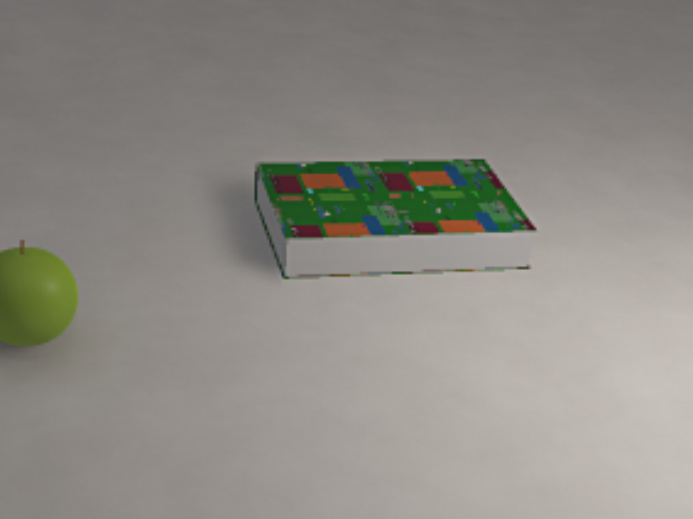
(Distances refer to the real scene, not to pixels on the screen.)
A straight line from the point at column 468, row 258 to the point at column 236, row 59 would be 0.502 meters long.
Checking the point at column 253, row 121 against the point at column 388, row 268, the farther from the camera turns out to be the point at column 253, row 121.
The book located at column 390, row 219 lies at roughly 1.032 meters from the camera.
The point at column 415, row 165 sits 1.130 meters from the camera.
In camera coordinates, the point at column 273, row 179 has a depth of 1.081 meters.
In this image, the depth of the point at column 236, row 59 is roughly 1.434 meters.
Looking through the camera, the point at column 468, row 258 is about 1.036 meters away.
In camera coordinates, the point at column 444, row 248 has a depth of 1.026 meters.
